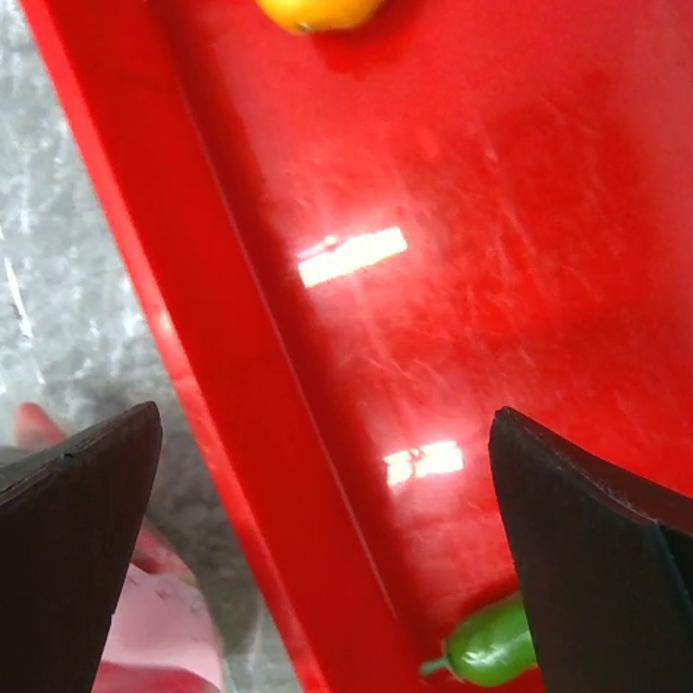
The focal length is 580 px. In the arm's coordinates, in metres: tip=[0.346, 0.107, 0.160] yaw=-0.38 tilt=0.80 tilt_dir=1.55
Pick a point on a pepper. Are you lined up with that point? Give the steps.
Pepper: at (491, 651)
Spot straight below the gripper: (433, 349)
Offset right in the image ≈ 0.035 m
Offset up in the image ≈ -0.134 m
Image right, in the arm's axes = (cos(yaw), sin(yaw)) = (cos(-0.38), sin(-0.38)) = (0.929, -0.371)
Image up, in the arm's axes = (-sin(yaw), cos(yaw)) = (0.371, 0.929)
Move = offset right × image right + offset up × image up = 0.035 × (0.929, -0.371) + (-0.134) × (0.371, 0.929) = (-0.017, -0.137) m
Target = tip + move = (0.346, 0.107) + (-0.017, -0.137) = (0.329, -0.030) m
Length of the move = √((-0.017)² + (-0.137)²) = 0.138 m
Lined up (within 0.02 m)? 0.138 ≥ 0.02, so no
